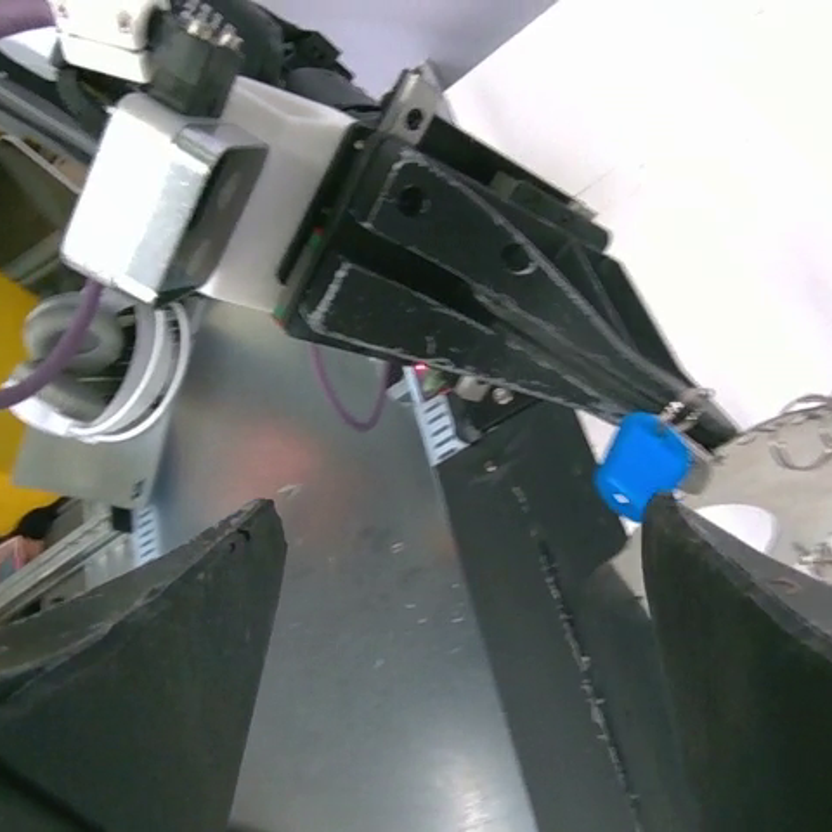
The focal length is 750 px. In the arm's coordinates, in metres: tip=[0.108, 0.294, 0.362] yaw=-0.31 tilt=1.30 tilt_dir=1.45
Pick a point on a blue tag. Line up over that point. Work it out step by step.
Blue tag: at (642, 472)
Spot straight below the gripper: (800, 635)
Error right in the picture ≈ 0.012 m, after correcting for the viewing angle (in raw pixels, the point is left of the landing spot)
Error up in the picture ≈ 0.025 m
Picture right, in the arm's axes = (cos(yaw), sin(yaw)) = (cos(-0.31), sin(-0.31)) = (0.952, -0.305)
Picture up, in the arm's axes = (-sin(yaw), cos(yaw)) = (0.305, 0.952)
Move = error right * picture right + error up * picture up = 0.012 * (0.952, -0.305) + 0.025 * (0.305, 0.952) = (0.019, 0.020) m
Target = tip + move = (0.108, 0.294) + (0.019, 0.020) = (0.127, 0.314) m
Distance to move = sqrt(0.019^2 + 0.020^2) = 0.028 m
Lined up already (within 0.02 m)? 0.028 >= 0.02, so no
